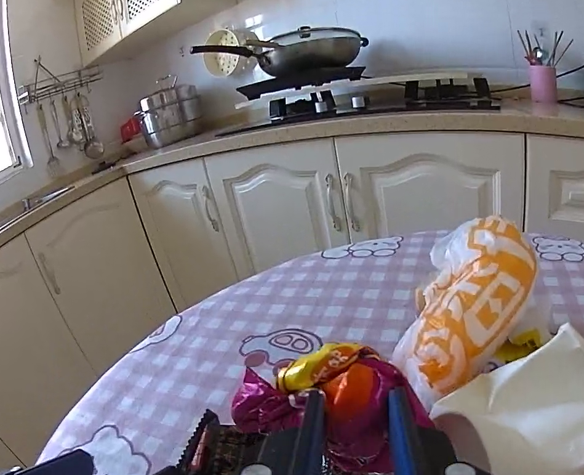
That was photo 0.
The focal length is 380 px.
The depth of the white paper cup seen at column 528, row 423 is 10.9 cm.
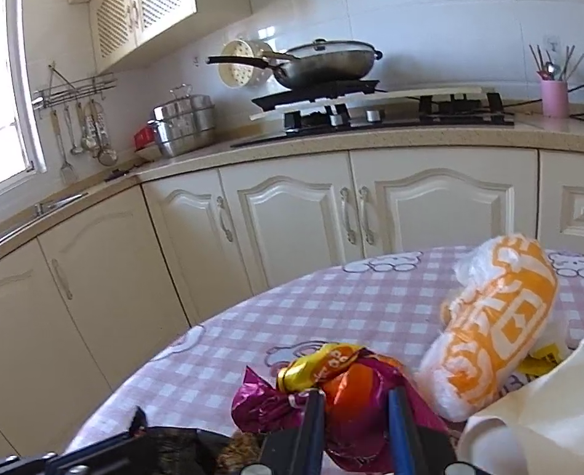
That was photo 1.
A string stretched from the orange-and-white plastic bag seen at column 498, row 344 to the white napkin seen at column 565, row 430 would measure 5.4 cm.
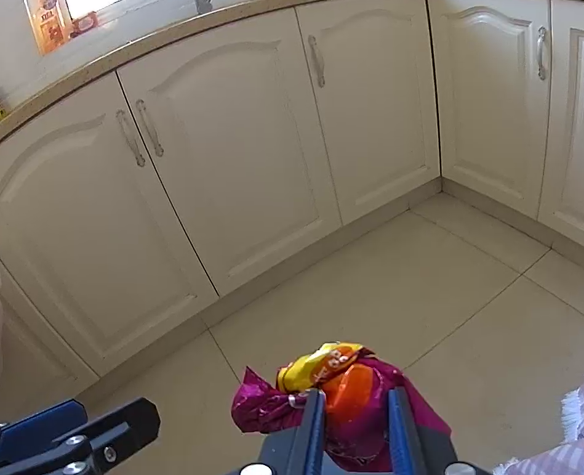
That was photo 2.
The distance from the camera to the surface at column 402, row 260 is 108.1 cm.
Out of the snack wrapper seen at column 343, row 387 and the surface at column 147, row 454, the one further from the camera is the surface at column 147, row 454.
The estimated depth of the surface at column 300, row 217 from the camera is 107.7 cm.
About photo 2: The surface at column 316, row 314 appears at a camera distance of 100.1 cm.
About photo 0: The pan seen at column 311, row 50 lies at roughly 99.1 cm from the camera.
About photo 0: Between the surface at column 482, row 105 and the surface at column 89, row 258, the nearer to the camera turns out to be the surface at column 482, row 105.
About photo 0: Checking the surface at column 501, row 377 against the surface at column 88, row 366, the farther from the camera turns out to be the surface at column 88, row 366.
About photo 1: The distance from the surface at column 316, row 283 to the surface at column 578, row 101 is 110.3 cm.
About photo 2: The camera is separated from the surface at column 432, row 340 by 83.2 cm.
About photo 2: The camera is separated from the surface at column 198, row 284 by 99.5 cm.
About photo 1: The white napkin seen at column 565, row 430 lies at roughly 10.7 cm from the camera.
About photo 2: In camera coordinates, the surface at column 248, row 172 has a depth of 93.6 cm.
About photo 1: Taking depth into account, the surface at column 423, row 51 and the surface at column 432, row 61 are 4.9 cm apart.
